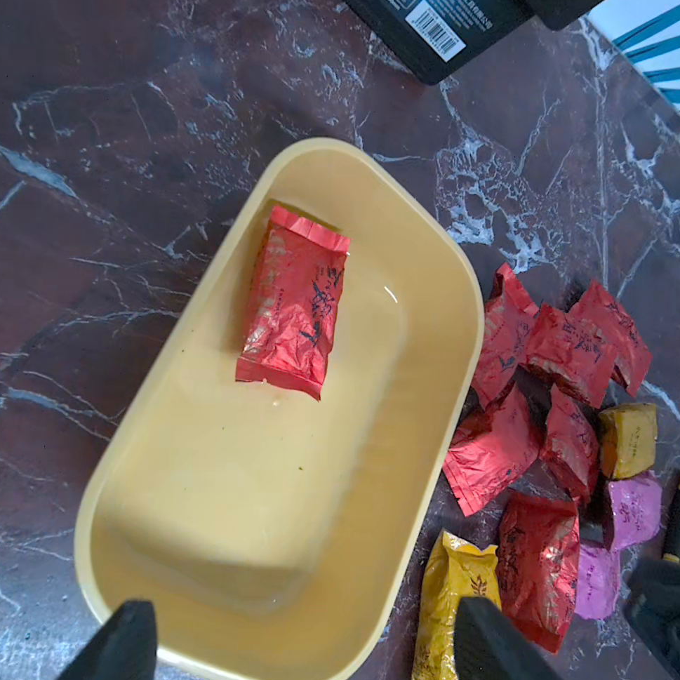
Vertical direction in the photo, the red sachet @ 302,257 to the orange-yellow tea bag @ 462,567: down.
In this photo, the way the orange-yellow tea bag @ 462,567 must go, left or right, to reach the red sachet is left.
